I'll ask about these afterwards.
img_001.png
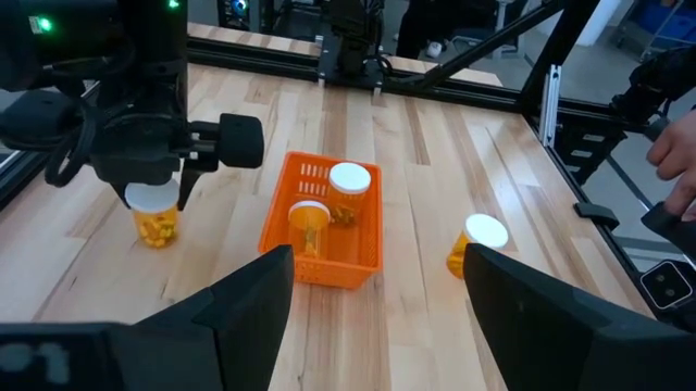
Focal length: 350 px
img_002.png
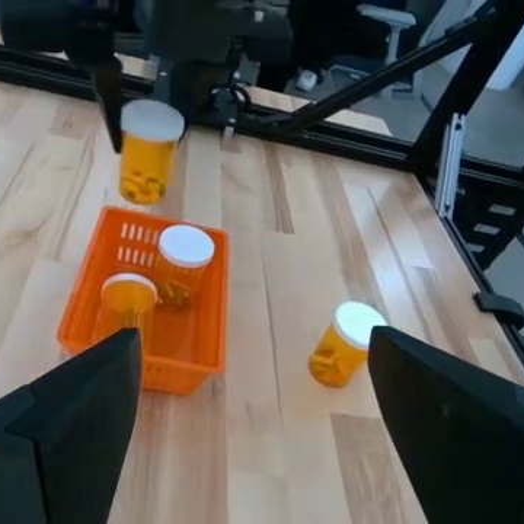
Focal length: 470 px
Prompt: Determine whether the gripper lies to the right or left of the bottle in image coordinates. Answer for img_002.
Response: left

